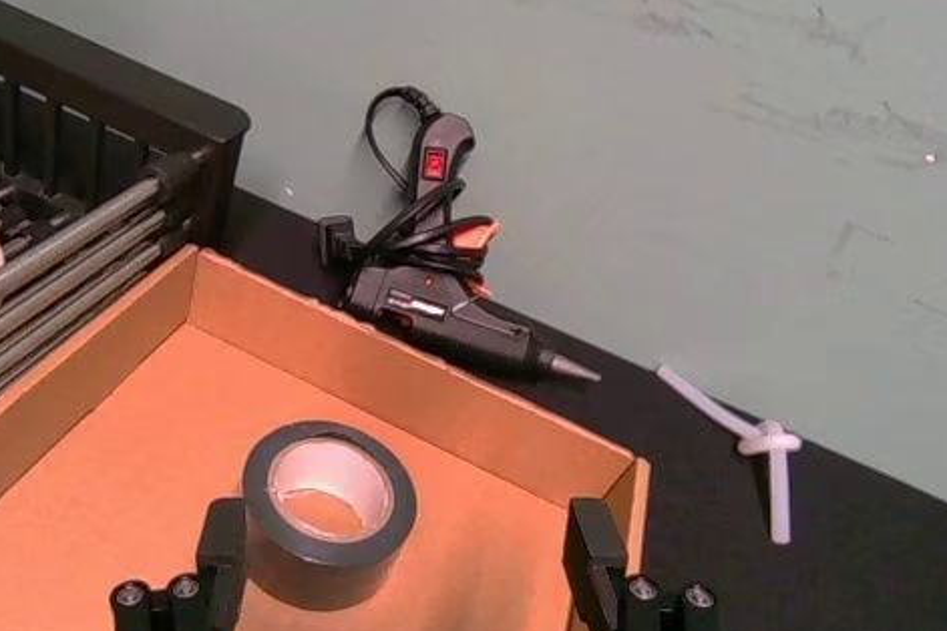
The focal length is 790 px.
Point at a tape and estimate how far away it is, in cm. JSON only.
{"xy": [328, 495], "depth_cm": 29.3}
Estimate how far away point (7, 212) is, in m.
0.352
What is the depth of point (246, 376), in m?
0.332
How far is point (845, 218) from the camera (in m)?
0.338
